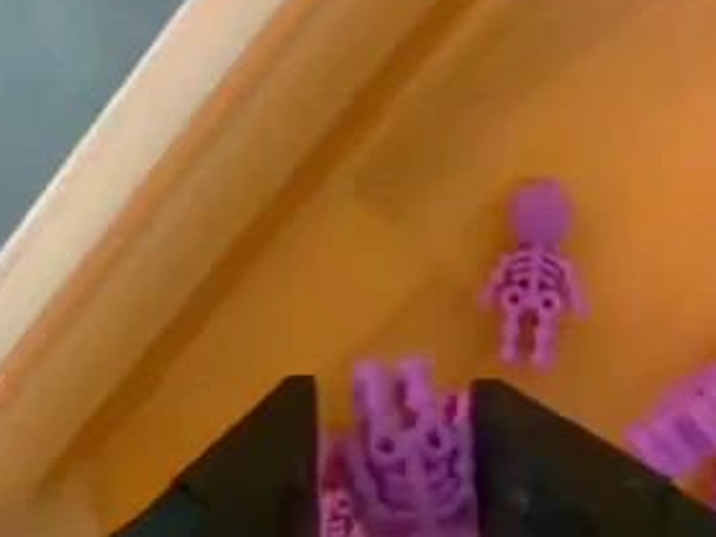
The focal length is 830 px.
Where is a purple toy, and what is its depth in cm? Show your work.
Position in the image: (532, 286)
Opposite edges: (516, 191), (542, 364)
Size in the image = √((542 - 516)² + (364 - 191)²) = 175 px
Physical size ≈ 3.2 cm
Distance = focal length × physical size / size in the image = 830 × 3.2 / 175 = 15.2 cm
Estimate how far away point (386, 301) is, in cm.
16.9
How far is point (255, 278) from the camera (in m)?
0.173
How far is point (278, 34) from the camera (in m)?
0.115
